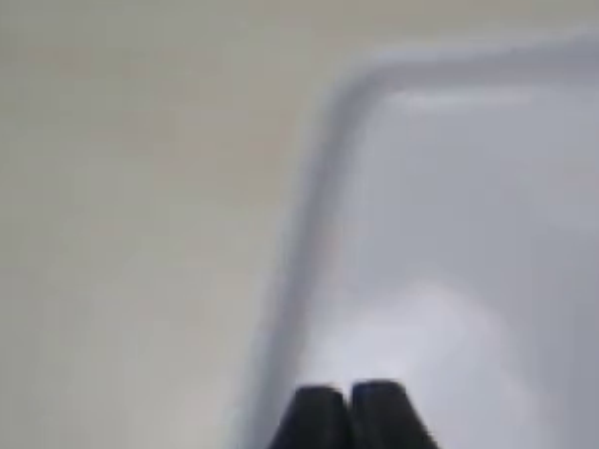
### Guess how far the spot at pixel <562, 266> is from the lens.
282 millimetres

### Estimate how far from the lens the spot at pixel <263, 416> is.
311 millimetres

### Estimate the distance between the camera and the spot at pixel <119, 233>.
414 millimetres

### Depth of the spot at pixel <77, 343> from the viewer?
394 millimetres

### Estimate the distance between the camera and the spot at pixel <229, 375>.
339 millimetres

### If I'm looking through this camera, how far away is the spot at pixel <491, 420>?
272 millimetres

